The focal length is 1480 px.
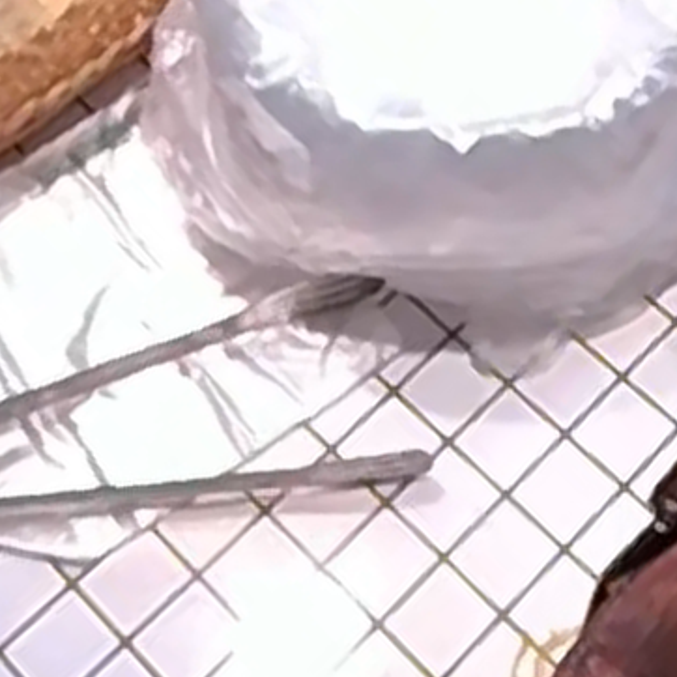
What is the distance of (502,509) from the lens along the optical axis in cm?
66.9

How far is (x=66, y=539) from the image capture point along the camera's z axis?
26.65 inches

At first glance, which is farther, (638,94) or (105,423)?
(105,423)

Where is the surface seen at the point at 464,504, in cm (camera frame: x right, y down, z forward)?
(5.7, 7.4, 67.2)

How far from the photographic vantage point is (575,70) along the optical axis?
54.4 centimetres

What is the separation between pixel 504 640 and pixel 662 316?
0.167 metres

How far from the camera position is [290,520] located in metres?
0.669

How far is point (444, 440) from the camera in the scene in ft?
2.243

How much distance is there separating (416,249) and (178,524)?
17.6 centimetres

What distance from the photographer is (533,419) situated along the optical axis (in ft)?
2.233

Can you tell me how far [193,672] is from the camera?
650 millimetres

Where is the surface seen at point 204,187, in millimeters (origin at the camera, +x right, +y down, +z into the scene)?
(-56, -64, 635)

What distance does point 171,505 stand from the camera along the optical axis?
674 millimetres

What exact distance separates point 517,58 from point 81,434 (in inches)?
10.72

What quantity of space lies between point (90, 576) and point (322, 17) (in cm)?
27.0

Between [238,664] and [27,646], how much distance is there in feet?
0.297

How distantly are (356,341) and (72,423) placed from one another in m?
0.132

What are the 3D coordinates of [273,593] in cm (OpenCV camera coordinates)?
(-2.7, 10.9, 66.0)

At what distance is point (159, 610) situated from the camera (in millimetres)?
663
